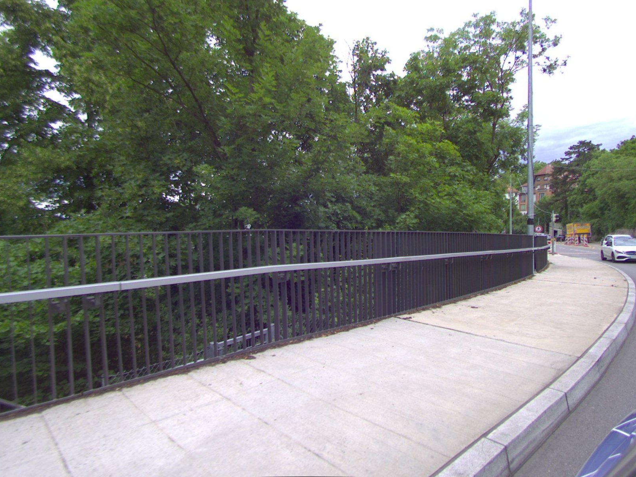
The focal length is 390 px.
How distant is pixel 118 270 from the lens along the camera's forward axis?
9380 mm

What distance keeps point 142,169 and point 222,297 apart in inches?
113

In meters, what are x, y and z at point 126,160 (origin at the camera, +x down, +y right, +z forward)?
(-1.44, -3.66, 7.45)

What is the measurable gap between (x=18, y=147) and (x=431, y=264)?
15.9 meters

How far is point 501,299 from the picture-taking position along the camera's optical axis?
7905 millimetres

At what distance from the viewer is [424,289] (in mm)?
6995

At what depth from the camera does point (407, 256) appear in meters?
6.25

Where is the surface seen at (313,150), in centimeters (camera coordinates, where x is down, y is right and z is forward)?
(-159, -9, 739)

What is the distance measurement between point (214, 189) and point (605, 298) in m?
8.36

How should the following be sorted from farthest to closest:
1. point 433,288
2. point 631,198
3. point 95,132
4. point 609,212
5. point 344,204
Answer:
point 609,212 → point 631,198 → point 344,204 → point 95,132 → point 433,288

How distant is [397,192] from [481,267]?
14.0 ft

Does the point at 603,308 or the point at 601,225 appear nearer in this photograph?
the point at 603,308

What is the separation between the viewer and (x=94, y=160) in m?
10.3

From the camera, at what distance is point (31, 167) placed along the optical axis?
42.6ft

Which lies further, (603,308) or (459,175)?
(459,175)

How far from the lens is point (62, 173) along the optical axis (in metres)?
13.5

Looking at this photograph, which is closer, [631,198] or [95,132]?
[95,132]

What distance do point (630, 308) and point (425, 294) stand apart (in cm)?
392

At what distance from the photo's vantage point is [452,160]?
1498 cm

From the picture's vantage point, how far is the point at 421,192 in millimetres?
11123

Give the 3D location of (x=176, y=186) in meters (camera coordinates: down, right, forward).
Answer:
(-0.99, -2.80, 7.74)

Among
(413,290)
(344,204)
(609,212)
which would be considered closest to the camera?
(413,290)

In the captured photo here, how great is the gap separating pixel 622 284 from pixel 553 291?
326cm
